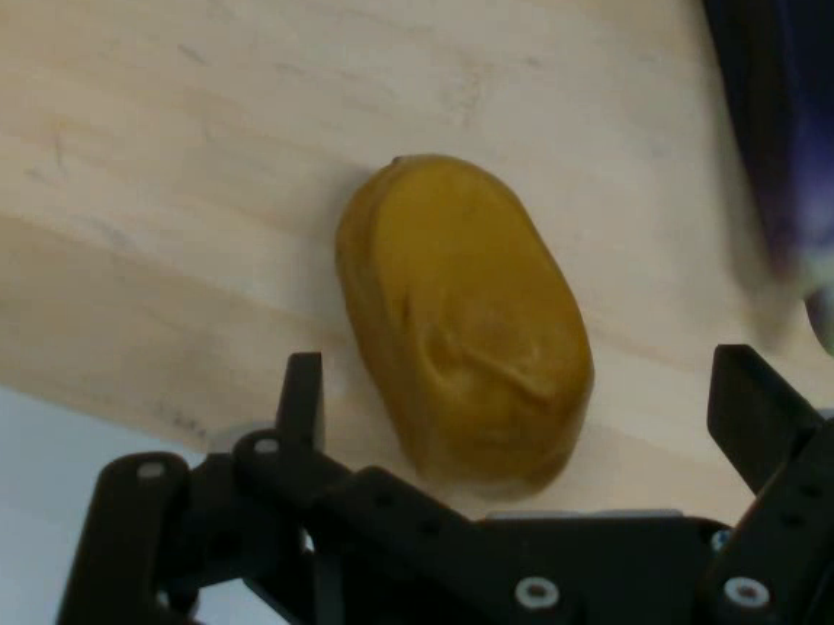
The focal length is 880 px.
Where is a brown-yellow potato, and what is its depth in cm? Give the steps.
Location: (464, 311)
Edge pixels: (392, 165), (540, 482)
Span in the image = √((540 - 392)² + (482 - 165)²) = 350 px
Physical span ≈ 9.0 cm
Distance = focal length · physical span / span in the image = 880 · 9.0 / 350 = 22.6 cm
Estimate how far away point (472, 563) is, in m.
0.102
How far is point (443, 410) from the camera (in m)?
0.209
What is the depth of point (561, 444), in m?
0.214
